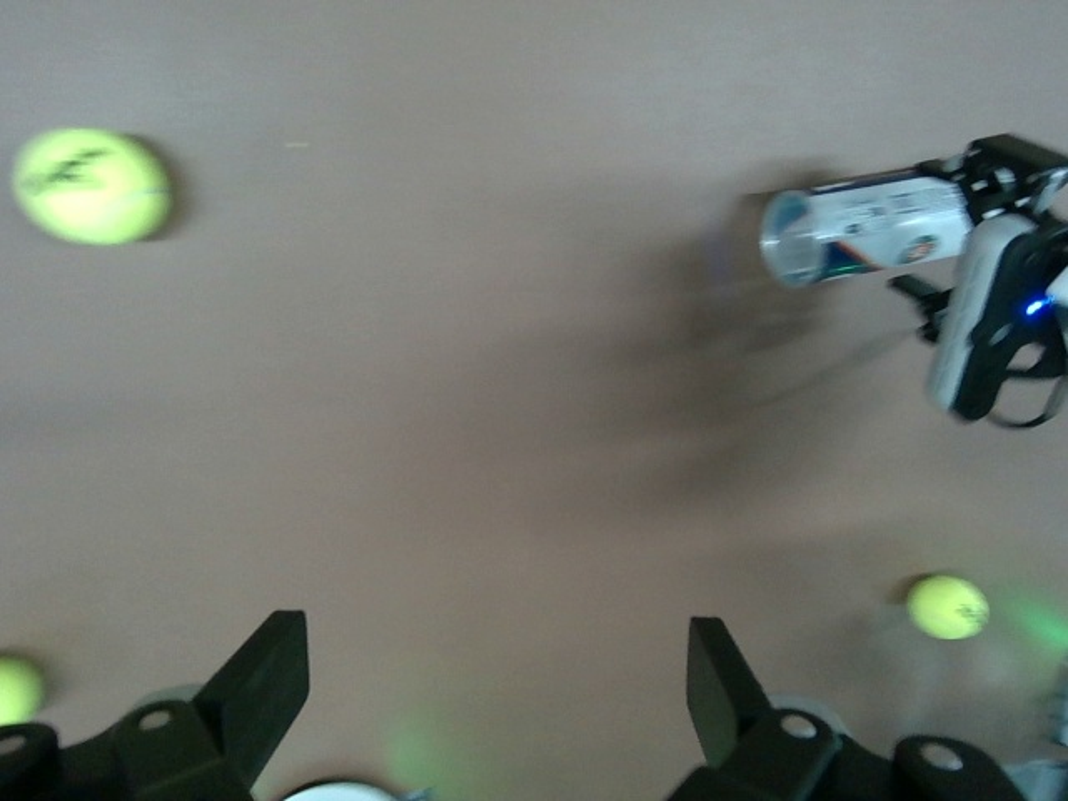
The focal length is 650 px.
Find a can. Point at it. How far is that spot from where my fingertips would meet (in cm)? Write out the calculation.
Where the fingertips would meet: pixel (498, 652), depth ≈ 16.4 cm
Can: pixel (898, 217), depth ≈ 46.7 cm
Ahead = object depth - fingertip depth = 46.7 - 16.4 = 30.3 cm
Right of the fingertips ≈ 27.2 cm
Down from the fingertips ≈ -20.1 cm
Distance = √(ahead² + right² + down²) = √(30.3² + 27.2² + (-20.1)²) = 45.4 cm
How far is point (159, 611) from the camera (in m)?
0.54
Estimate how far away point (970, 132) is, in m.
0.55
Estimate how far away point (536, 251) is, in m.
0.51
